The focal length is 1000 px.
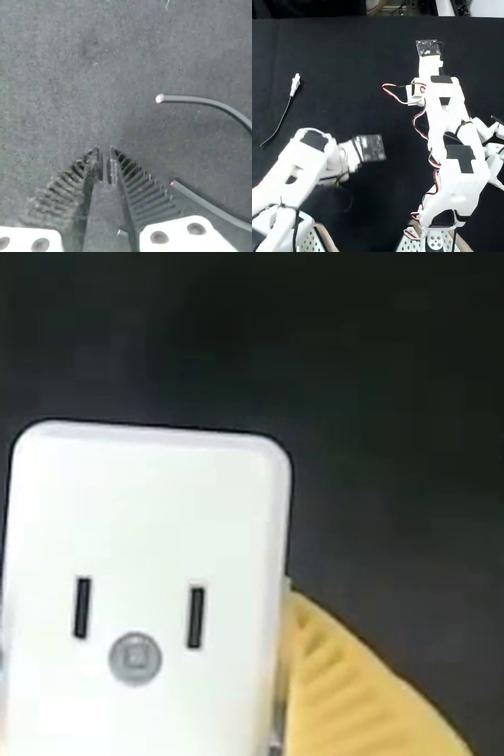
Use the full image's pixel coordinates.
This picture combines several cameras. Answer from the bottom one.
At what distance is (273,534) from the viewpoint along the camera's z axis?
118mm

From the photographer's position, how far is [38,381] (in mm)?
146

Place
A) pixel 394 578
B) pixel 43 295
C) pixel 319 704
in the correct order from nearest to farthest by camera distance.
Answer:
pixel 319 704, pixel 43 295, pixel 394 578

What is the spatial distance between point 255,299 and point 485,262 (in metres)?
0.031

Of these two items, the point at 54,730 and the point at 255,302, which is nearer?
the point at 54,730

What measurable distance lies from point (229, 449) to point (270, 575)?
15 mm

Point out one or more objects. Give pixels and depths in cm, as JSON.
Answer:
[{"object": "white outlet socket", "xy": [144, 509], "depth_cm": 11.6}]

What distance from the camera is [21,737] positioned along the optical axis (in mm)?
117

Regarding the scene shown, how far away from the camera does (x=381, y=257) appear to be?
141mm

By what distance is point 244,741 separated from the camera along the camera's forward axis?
4.67 inches

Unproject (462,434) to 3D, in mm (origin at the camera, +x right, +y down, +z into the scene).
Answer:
(30, -10, 153)

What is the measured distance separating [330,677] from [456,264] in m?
0.061

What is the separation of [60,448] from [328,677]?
0.040 meters

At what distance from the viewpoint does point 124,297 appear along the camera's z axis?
5.56 inches

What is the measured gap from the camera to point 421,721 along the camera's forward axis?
0.108m

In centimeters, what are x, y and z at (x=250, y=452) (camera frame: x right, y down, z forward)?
(0.0, -0.6, 11.7)

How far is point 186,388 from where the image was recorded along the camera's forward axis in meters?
0.147

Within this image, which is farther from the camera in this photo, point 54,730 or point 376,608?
point 376,608
